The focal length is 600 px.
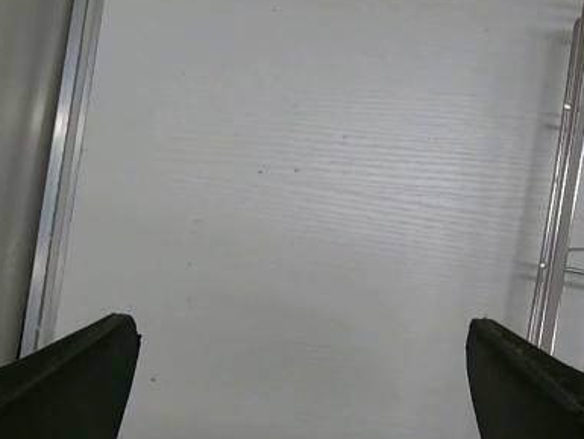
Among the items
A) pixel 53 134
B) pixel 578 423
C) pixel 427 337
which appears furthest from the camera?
pixel 53 134

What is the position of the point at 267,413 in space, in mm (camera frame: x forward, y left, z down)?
(410, 17, 136)

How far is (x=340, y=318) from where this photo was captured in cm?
41.3

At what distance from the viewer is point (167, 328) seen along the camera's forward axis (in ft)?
1.39

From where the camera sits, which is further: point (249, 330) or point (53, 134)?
point (53, 134)

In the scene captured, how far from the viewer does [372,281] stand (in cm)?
41.4

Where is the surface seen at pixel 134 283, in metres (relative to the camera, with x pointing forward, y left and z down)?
(0.429, 0.112, 0.046)

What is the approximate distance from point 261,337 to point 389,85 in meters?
0.20

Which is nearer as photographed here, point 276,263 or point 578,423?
point 578,423

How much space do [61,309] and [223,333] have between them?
11.9 cm

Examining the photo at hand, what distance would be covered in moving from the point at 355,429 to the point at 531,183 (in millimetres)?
211

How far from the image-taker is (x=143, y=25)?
45.1 centimetres

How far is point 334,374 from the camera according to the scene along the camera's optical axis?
409mm

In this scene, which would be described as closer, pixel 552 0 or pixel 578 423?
pixel 578 423

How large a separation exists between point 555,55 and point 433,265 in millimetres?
173

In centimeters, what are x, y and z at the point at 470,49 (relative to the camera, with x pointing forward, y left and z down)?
(42.8, -12.8, -12.1)

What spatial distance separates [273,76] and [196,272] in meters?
0.15

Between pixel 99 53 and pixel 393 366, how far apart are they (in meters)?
0.31

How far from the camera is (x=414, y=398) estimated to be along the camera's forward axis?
40.2cm

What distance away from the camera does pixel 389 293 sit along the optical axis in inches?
16.22

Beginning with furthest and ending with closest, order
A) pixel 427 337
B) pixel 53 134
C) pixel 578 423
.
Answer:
pixel 53 134
pixel 427 337
pixel 578 423

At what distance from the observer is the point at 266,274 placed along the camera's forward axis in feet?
1.38

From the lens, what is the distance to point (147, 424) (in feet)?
1.37
